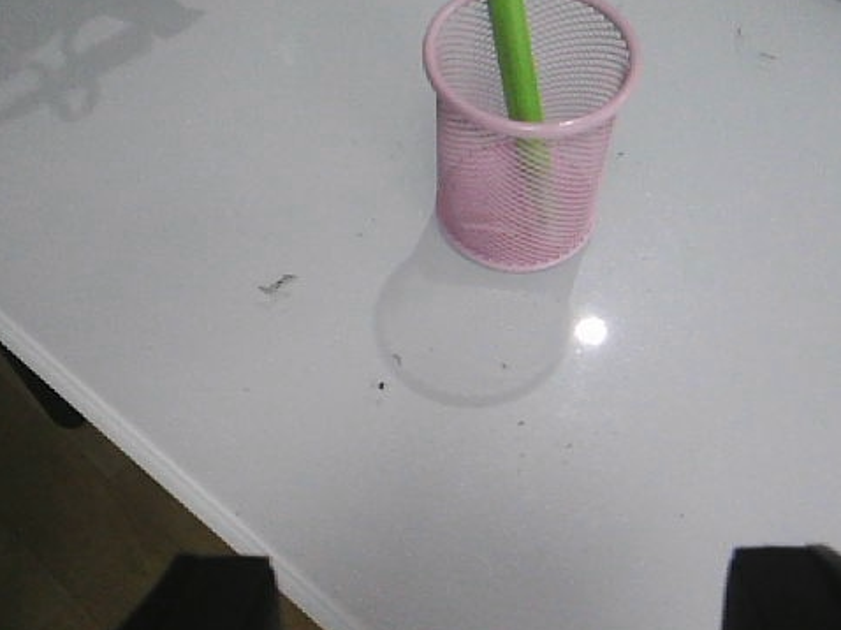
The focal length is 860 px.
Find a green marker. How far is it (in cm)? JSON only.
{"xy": [512, 48], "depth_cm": 37.3}
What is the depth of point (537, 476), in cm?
37.5
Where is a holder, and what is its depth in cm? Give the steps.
Location: (532, 131)
Edges: (437, 125), (613, 125)
Span in pixels = 613 - 437 = 176 px
Actual span ~ 7.2 cm
Distance from the camera = focal length * actual span / span in pixels = 860 * 7.2 / 176 = 35.2 cm
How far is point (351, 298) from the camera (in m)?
0.414
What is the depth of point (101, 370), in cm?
39.1
